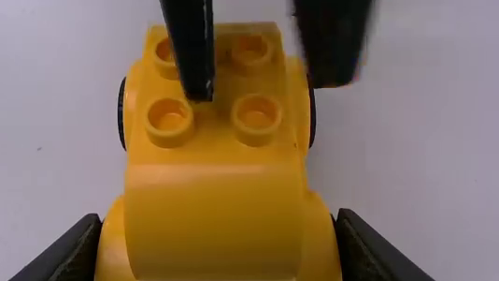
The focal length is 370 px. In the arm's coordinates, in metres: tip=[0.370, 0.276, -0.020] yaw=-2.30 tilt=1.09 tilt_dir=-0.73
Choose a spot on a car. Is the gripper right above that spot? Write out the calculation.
Car: pixel (214, 209)
Spot straight below the gripper: (220, 234)
Gap right in the picture ≈ -0.001 m
Gap up in the picture ≈ -0.003 m
Picture right, in the arm's axes = (cos(yaw), sin(yaw)) = (cos(-2.30), sin(-2.30)) = (-0.666, -0.746)
Picture up, in the arm's axes = (-sin(yaw), cos(yaw)) = (0.746, -0.666)
Move = gap right · picture right + gap up · picture up = -0.001 · (-0.666, -0.746) + (-0.003) · (0.746, -0.666) = (-0.002, 0.003) m
New position = tip + move = (0.370, 0.276) + (-0.002, 0.003) = (0.368, 0.279) m
Length of the move = √((-0.002)² + 0.003²) = 0.004 m
Lined up (within 0.02 m)? 0.004 < 0.02, so yes
